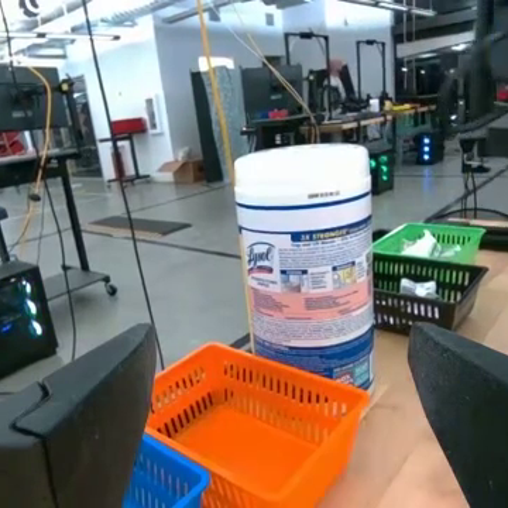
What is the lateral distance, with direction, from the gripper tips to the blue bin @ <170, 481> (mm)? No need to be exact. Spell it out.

left by fifty-one millimetres

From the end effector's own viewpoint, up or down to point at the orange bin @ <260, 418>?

down

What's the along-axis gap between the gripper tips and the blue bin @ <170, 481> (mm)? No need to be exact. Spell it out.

one hundred thirteen millimetres

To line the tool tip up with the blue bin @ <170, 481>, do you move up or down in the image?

down

